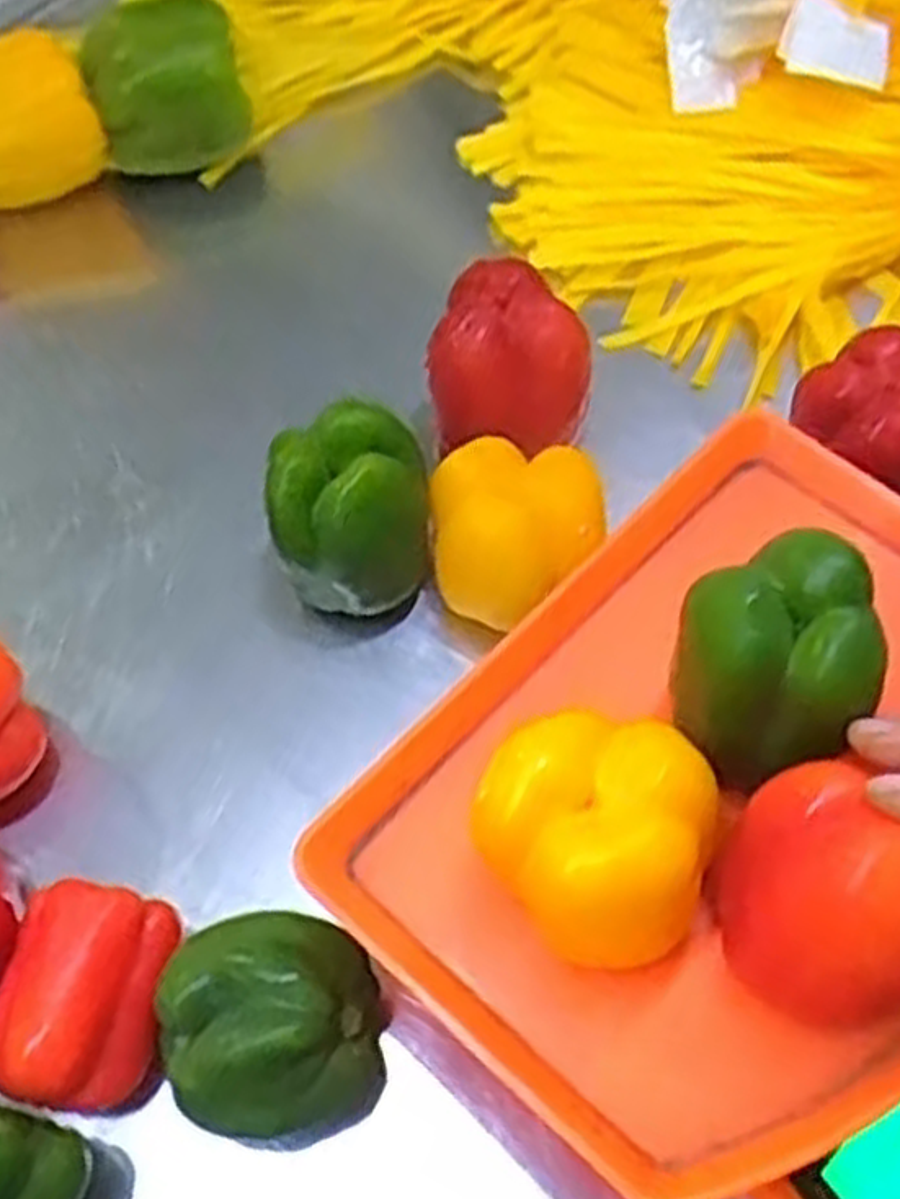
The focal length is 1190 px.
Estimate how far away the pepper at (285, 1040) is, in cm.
51.2
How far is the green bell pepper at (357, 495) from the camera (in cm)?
60.4
